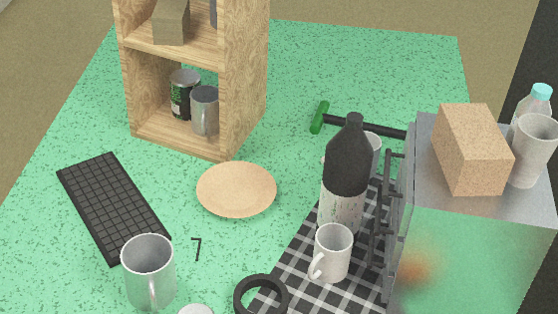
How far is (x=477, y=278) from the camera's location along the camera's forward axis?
103.8cm

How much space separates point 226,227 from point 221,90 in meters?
0.284

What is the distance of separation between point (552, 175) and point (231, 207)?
848mm

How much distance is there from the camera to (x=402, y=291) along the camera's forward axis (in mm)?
1098

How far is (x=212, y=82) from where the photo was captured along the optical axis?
166.4cm

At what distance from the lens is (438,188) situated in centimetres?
98.6

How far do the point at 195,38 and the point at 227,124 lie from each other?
7.70 inches

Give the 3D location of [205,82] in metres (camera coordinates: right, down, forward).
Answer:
(-0.197, -0.201, 1.662)

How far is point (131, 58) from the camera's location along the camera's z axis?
4.441 ft

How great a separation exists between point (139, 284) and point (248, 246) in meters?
0.252

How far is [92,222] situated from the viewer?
1263 mm

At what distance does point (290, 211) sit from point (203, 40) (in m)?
0.409

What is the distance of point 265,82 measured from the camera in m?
1.506

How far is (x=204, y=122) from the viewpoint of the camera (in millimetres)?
1404

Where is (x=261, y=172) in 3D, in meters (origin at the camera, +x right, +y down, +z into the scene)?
(-0.039, 0.035, 1.391)

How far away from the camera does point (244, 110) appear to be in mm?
1425

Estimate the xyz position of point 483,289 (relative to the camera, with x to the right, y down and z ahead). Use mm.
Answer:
(345, 223, 1054)

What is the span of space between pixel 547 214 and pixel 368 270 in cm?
38.4
